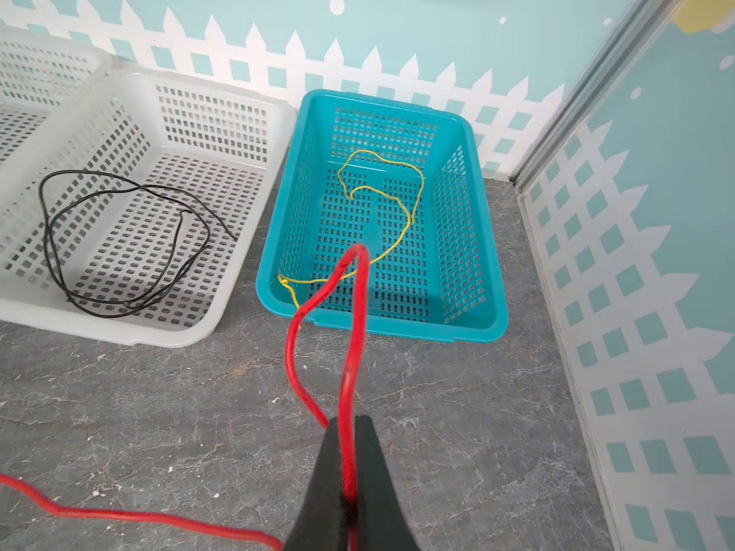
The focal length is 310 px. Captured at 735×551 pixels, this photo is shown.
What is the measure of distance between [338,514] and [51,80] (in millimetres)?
710

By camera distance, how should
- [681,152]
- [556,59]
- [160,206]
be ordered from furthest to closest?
[556,59], [160,206], [681,152]

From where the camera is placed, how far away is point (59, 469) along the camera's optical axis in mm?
289

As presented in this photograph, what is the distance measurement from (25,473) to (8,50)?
55.2 cm

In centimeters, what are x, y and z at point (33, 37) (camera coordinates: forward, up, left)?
(41.7, 32.6, 49.1)

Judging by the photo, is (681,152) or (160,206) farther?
(160,206)

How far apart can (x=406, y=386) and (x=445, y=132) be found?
1.253ft

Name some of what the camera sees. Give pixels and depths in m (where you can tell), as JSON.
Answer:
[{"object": "yellow cable", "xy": [367, 152]}, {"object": "teal basket", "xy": [487, 329], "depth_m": 0.328}, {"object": "black cable", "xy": [50, 214]}, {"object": "red cable", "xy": [359, 311]}]

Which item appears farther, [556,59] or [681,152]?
[556,59]

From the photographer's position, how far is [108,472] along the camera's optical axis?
0.296 metres

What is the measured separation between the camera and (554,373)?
0.440 m

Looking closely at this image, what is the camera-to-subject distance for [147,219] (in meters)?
0.427

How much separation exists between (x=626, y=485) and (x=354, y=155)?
0.562 metres

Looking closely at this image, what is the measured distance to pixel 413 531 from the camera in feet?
1.067

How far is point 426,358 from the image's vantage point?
415 millimetres

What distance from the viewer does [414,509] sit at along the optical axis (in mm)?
334

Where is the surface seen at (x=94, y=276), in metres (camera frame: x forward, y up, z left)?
(0.375, -0.001, 0.348)

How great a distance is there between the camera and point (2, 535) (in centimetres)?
26.2
